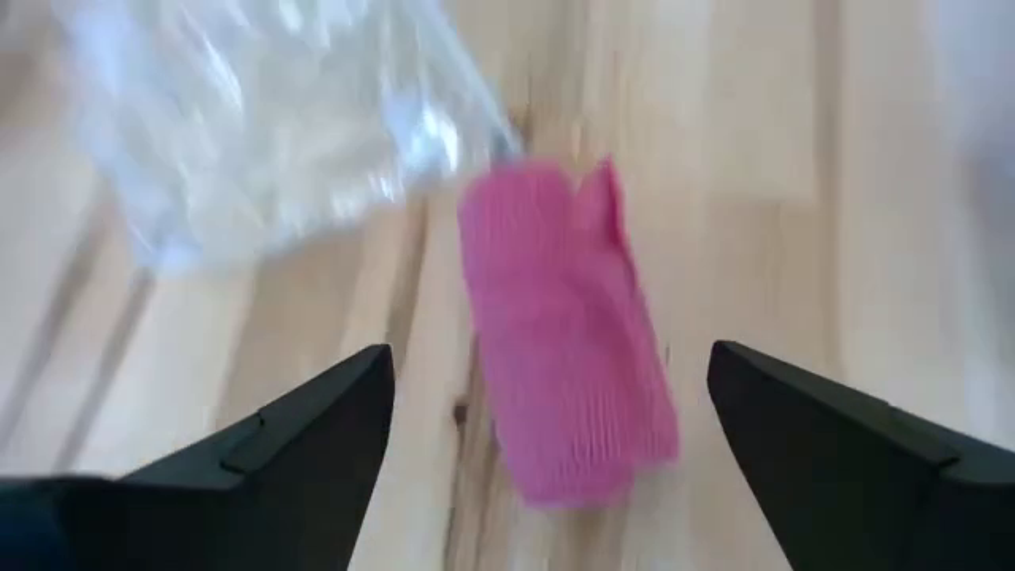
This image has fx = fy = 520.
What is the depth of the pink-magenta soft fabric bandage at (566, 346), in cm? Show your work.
Physical size: about 10.7 cm
Opposite edges: (522, 164), (604, 502)
Apparent size = sqrt((604 - 522)^2 + (502 - 164)^2) = 348 px
Distance from the camera = focal length * physical size / apparent size = 520 * 10.7 / 348 = 16.0 cm
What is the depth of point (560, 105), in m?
0.217
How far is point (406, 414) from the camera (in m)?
0.186
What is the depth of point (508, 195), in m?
0.167
